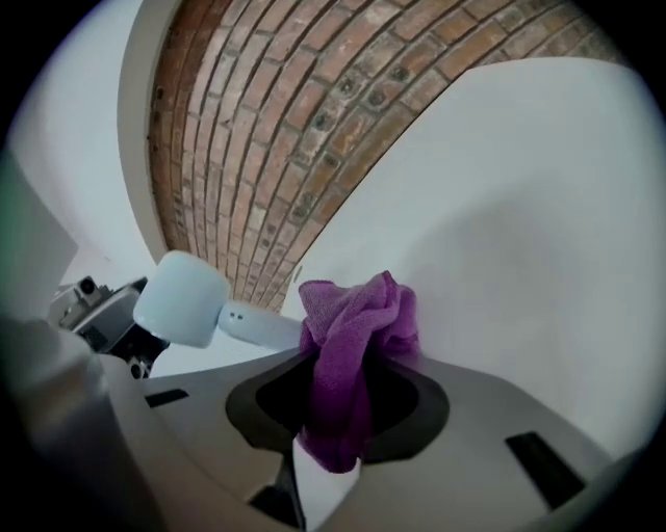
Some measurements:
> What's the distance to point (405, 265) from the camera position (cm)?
15.8 cm
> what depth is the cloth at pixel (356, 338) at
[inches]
3.4 in
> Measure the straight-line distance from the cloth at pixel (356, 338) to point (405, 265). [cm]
10.4 cm
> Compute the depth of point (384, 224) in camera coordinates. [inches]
8.5 in
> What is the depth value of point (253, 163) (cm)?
34.3 cm
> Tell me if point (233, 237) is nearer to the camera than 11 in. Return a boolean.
False
